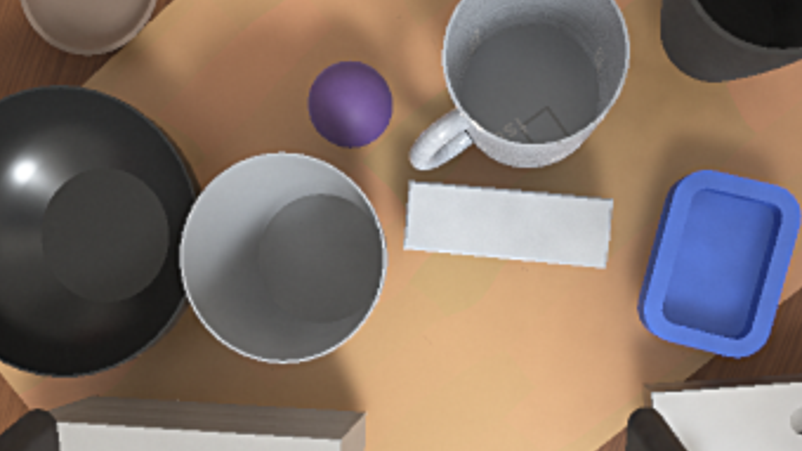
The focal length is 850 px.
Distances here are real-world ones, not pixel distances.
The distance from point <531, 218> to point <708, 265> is 0.095 m.
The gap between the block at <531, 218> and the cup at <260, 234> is 0.008 m.
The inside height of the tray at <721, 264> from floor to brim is 0.013 m.
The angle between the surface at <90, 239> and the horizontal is 0 deg.
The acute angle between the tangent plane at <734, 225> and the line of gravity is 90 deg.
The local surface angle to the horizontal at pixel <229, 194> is 83 deg.
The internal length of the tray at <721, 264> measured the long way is 0.068 m.
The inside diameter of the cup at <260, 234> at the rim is 0.090 m.
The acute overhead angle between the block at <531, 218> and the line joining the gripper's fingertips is 6 deg.
